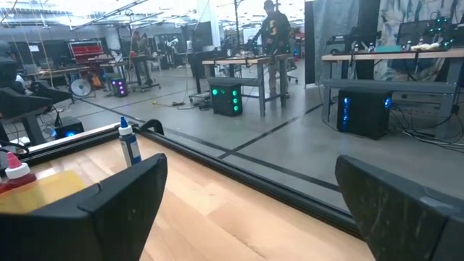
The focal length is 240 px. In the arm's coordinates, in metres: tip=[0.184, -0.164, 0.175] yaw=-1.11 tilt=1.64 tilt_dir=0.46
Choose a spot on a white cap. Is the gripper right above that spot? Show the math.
White cap: pixel (18, 172)
Where the gripper would land: below the picture
Offset right in the picture ≈ -0.365 m
Offset up in the picture ≈ 0.238 m
Picture right, in the arm's axes = (cos(yaw), sin(yaw)) = (cos(-1.11), sin(-1.11)) = (0.445, -0.896)
Picture up, in the arm's axes = (-sin(yaw), cos(yaw)) = (0.896, 0.445)
Move = offset right · picture right + offset up · picture up = -0.365 · (0.445, -0.896) + 0.238 · (0.896, 0.445) = (0.051, 0.433) m
Target = tip + move = (0.184, -0.164) + (0.051, 0.433) = (0.235, 0.269) m
Distance to move = √(0.051² + 0.433²) = 0.436 m
Lined up (within 0.02 m)? 0.436 ≥ 0.02, so no
